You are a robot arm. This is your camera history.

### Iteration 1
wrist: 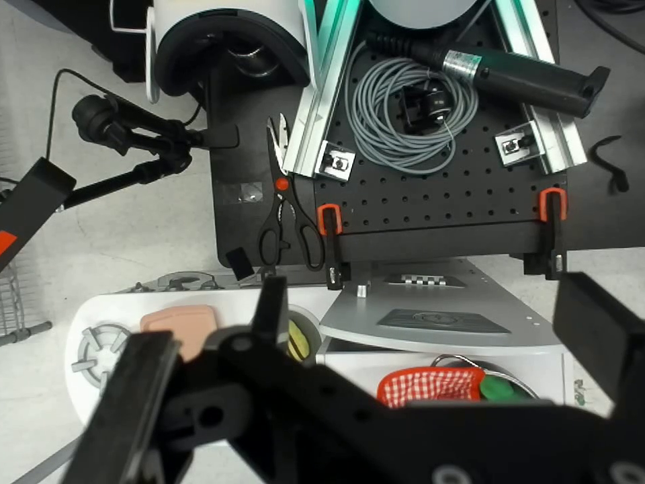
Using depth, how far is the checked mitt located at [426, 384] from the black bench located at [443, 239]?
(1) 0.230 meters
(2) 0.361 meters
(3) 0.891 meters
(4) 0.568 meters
(1) 0.230 meters
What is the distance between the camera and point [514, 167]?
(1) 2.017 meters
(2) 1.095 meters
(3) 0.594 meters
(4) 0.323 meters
(3) 0.594 meters
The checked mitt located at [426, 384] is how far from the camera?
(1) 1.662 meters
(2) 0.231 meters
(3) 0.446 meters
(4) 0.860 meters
(3) 0.446 meters
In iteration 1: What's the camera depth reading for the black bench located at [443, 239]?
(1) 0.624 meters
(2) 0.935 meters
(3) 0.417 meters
(1) 0.624 meters
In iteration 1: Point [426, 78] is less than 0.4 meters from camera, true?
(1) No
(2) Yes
(1) No

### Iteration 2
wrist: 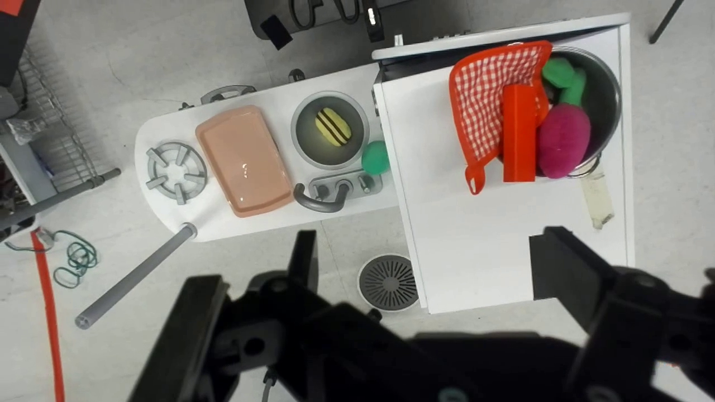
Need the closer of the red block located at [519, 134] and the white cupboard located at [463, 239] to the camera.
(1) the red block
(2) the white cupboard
(1) the red block
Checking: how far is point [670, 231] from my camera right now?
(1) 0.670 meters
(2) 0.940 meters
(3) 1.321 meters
(3) 1.321 meters

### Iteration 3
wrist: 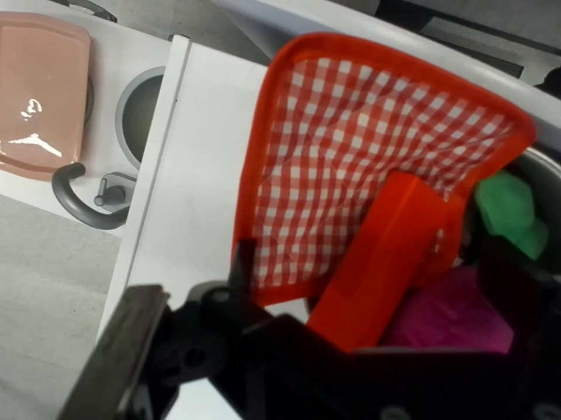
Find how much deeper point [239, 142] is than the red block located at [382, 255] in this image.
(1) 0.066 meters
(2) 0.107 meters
(1) 0.066 meters
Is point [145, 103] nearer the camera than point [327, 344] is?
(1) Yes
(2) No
(2) No
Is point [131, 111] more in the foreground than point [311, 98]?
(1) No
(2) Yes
(1) No

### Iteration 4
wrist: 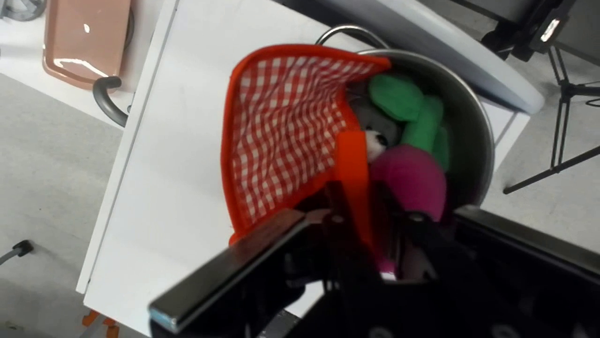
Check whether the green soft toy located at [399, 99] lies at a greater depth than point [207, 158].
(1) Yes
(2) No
(2) No
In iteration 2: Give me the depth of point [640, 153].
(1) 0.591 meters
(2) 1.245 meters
(2) 1.245 meters
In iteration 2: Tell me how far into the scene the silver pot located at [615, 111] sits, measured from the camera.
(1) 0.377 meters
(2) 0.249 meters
(1) 0.377 meters
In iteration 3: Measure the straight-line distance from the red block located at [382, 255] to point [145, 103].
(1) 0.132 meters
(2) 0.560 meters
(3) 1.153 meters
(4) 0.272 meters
(2) 0.560 meters
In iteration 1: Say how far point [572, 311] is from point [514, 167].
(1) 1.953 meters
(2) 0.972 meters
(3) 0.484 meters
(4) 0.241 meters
(3) 0.484 meters
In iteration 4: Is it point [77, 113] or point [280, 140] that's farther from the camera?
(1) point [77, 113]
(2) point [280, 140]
(1) point [77, 113]
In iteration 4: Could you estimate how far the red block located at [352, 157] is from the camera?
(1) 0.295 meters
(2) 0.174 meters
(2) 0.174 meters
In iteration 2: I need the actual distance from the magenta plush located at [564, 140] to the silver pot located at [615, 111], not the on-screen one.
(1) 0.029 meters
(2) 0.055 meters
(2) 0.055 meters
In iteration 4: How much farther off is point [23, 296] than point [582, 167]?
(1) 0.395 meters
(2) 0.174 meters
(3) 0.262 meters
(1) 0.395 meters
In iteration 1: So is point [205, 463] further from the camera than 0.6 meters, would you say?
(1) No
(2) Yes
(2) Yes
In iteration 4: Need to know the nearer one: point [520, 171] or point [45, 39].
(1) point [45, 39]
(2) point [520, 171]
(1) point [45, 39]
